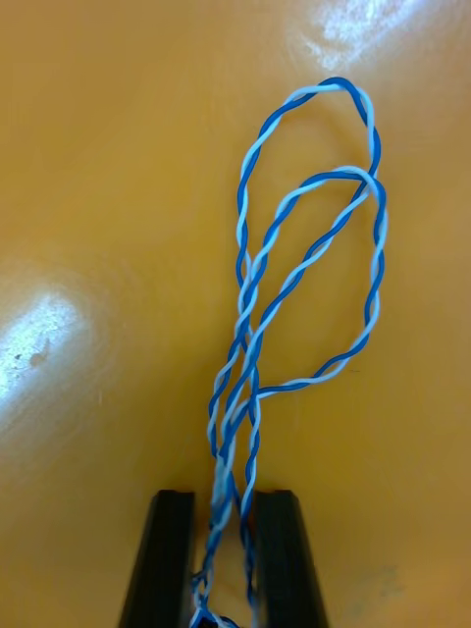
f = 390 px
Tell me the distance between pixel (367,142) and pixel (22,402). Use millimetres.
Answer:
98 mm
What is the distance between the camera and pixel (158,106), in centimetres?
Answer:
7.7 cm
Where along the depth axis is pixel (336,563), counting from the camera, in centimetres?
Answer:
10.6 cm
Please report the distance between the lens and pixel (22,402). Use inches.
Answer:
3.7 in
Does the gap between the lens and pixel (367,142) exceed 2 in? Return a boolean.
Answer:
True
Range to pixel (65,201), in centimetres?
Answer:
8.2 cm
